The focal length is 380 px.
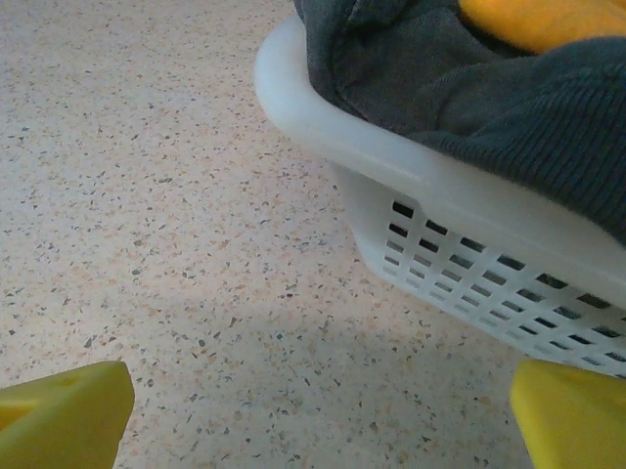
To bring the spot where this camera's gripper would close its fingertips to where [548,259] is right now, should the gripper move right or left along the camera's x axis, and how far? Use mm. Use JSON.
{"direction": "right", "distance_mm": 46}

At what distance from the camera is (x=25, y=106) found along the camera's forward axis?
256mm

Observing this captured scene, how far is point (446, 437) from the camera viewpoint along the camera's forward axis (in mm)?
143

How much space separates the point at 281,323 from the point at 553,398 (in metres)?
0.11

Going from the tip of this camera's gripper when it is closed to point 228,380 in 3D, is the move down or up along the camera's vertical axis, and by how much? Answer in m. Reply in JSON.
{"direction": "down", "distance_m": 0.023}

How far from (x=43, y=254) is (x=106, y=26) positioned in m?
0.24

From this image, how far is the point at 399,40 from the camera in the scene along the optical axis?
0.10 m

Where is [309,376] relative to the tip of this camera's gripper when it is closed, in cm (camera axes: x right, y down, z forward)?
(-0.3, 2.2, 6.2)

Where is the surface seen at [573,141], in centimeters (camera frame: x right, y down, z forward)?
(4.8, -1.8, 7.0)

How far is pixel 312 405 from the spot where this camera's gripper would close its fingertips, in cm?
6.4

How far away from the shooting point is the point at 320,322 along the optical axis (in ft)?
0.56

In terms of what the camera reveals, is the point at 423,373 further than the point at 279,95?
Yes

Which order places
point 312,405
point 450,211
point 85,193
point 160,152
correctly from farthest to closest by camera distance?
point 160,152 > point 85,193 > point 312,405 > point 450,211

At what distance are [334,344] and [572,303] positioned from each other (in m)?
0.09

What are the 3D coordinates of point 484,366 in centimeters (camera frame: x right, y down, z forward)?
(7.1, 5.4, 16.0)

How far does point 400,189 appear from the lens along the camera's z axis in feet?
0.29

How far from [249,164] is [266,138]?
2.5 centimetres

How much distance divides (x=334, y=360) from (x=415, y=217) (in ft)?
0.24

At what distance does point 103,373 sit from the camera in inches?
3.28

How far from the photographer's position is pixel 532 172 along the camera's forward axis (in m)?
0.07

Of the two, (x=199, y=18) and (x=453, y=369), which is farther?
(x=199, y=18)

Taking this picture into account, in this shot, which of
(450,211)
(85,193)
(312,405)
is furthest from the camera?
(85,193)

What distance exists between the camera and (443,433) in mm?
144

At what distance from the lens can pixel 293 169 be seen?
22.6cm

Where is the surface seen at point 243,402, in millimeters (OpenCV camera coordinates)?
(-28, 64, 149)

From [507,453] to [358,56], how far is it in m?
0.15

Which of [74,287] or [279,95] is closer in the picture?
[279,95]
